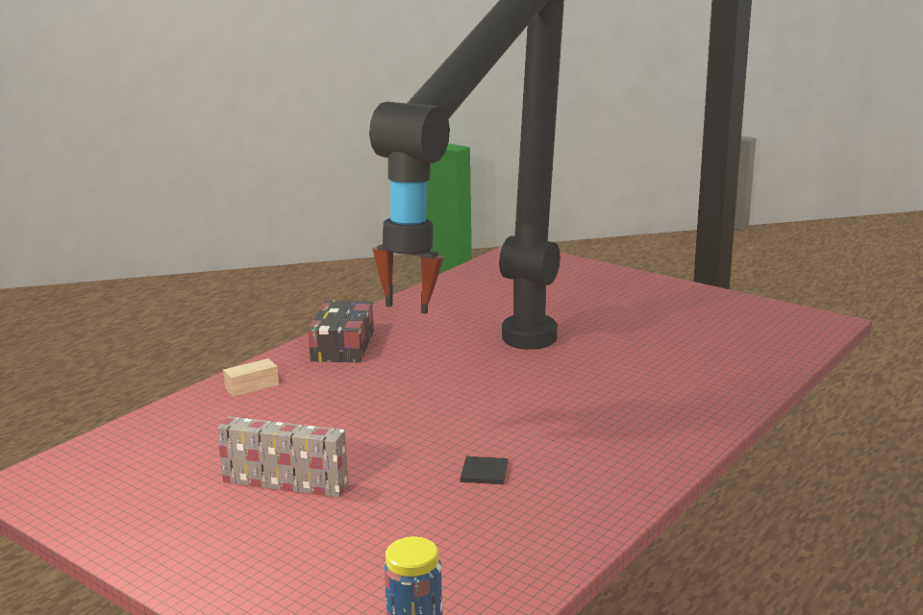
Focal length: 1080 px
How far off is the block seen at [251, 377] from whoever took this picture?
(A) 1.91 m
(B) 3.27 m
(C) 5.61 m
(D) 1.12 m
A
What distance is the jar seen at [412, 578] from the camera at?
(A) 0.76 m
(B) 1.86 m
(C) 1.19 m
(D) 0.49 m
C
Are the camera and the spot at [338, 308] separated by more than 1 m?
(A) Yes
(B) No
A
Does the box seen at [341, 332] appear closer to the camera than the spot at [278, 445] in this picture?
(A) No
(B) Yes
A
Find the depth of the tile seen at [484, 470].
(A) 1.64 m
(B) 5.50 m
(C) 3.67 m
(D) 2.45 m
A
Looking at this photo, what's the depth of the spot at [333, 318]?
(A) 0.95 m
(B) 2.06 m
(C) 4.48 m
B
